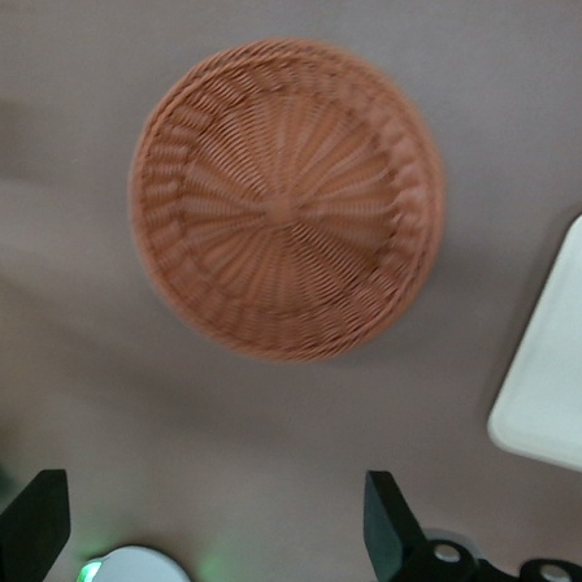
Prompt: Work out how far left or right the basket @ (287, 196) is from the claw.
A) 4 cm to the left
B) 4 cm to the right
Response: B

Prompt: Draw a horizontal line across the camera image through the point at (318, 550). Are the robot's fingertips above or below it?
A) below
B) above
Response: B

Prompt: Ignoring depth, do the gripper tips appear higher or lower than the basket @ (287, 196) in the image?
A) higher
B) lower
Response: B

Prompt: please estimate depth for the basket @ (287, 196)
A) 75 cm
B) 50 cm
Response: B

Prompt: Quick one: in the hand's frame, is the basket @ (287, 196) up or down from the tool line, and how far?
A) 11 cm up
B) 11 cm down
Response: A

